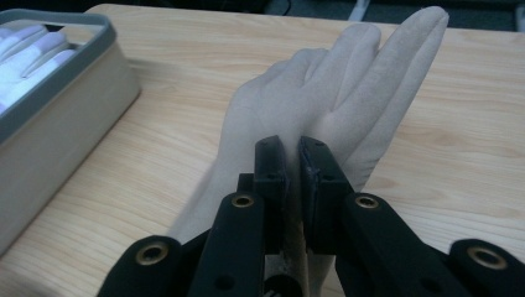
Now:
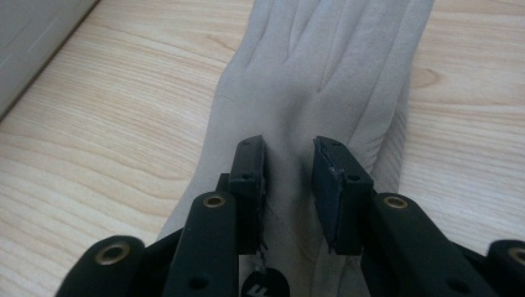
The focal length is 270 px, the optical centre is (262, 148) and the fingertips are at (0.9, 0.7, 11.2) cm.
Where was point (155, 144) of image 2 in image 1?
[164, 205]
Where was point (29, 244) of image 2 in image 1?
[81, 268]
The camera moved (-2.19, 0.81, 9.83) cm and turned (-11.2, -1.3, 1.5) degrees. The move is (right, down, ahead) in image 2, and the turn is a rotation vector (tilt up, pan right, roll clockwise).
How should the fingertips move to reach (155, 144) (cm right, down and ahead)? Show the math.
Match in image 1: (164, 205)
Lens distortion: small
With the camera's turn undone = (164, 205) rotated by (11.2, 1.3, -1.5) degrees = (174, 154)
Disparity in x = 174 - 155 = 19 px
Pixels from centre = 174 - 262 = -88 px
Depth = (focal length * move right - pixels from centre * move ahead) / disparity = (270 * (-2.19) - (-88) * 9.83) / 19 = (-591.3 - (-865.04)) / 19 = 273.74 / 19 = 14.4 cm
Right of the camera = (x - centre x) * depth / focal length = (155 - 262) * 14.4 / 270 = -5.7 cm
Down from the camera = (y - centre y) * depth / focal length = (144 - 148) * 14.4 / 270 = -0.2 cm
Offset = (right, down, depth) - fingertips = (-5.7, -0.2, 14.4) - (0.9, 0.7, 11.2) = (-6.6, -0.9, 3.2) cm
Between the fingers? no
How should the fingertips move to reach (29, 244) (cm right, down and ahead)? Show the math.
Match in image 1: (81, 268)
Lens distortion: small
With the camera's turn undone = (81, 268) rotated by (11.2, 1.3, -1.5) degrees = (103, 212)
Disparity in x = 103 - 29 = 74 px
Pixels from centre = 103 - 262 = -159 px
Depth = (focal length * move right - pixels from centre * move ahead) / disparity = (270 * (-2.19) - (-159) * 9.83) / 74 = (-591.3 - (-1562.97)) / 74 = 971.67 / 74 = 13.1 cm
Right of the camera = (x - centre x) * depth / focal length = (29 - 262) * 13.1 / 270 = -11.3 cm
Down from the camera = (y - centre y) * depth / focal length = (244 - 148) * 13.1 / 270 = 4.7 cm
Offset = (right, down, depth) - fingertips = (-11.3, 4.7, 13.1) - (0.9, 0.7, 11.2) = (-12.2, 4.0, 1.9) cm
Between the fingers? no
